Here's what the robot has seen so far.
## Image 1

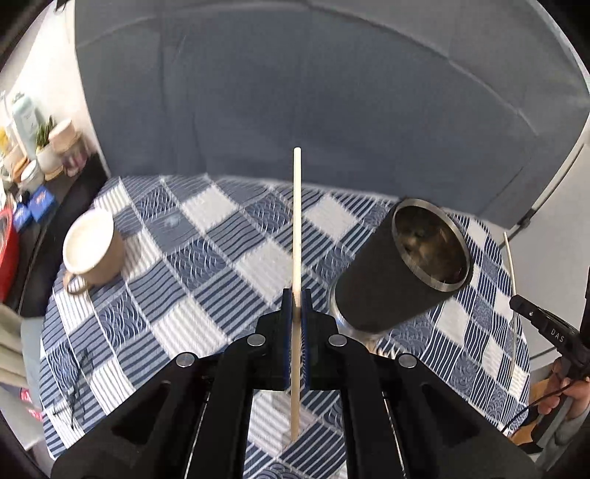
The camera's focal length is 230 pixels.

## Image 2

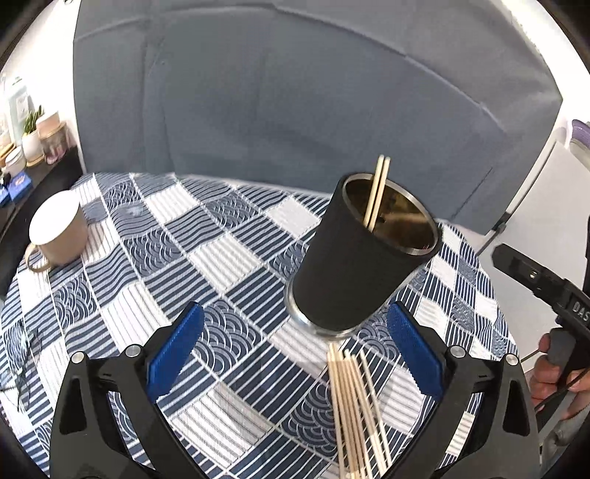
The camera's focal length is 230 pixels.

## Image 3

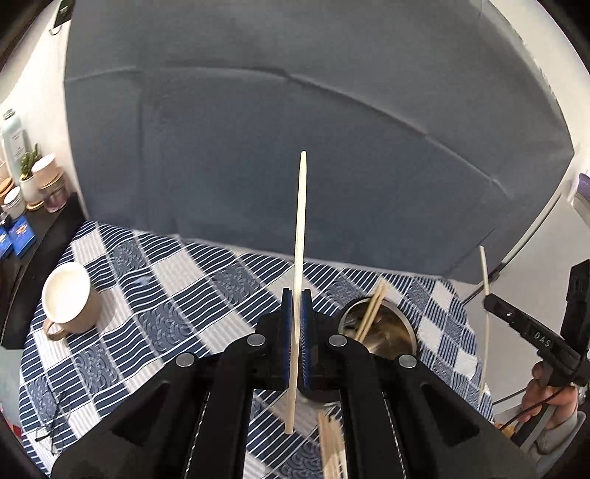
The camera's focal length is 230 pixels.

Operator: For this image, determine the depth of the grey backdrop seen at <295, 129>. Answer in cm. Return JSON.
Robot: {"value_cm": 26.5}
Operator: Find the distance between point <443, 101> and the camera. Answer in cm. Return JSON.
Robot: {"value_cm": 22.1}
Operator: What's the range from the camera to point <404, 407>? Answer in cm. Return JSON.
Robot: {"value_cm": 4.5}
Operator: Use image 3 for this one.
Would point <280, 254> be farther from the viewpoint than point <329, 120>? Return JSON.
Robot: {"value": true}
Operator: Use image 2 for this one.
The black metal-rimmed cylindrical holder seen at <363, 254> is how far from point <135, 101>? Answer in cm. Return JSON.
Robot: {"value_cm": 40.9}
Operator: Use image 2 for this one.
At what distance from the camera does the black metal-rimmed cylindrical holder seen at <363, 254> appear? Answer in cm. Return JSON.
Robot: {"value_cm": 16.0}
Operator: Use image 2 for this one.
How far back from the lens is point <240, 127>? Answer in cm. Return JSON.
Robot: {"value_cm": 32.8}
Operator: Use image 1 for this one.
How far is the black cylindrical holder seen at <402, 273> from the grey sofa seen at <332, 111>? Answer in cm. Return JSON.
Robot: {"value_cm": 25.4}
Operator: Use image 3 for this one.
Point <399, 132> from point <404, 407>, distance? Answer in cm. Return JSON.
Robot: {"value_cm": 31.6}
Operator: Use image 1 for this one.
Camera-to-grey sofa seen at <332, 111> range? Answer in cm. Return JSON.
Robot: {"value_cm": 29.2}
